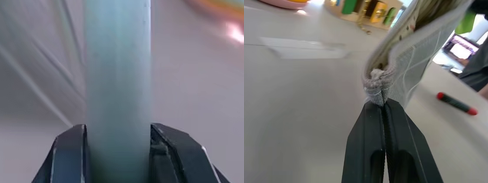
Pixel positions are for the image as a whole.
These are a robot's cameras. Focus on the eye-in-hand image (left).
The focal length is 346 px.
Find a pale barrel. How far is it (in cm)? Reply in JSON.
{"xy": [115, 68], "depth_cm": 7.5}
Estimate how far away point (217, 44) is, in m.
0.381
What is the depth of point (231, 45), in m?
0.385
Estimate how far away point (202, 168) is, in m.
0.070
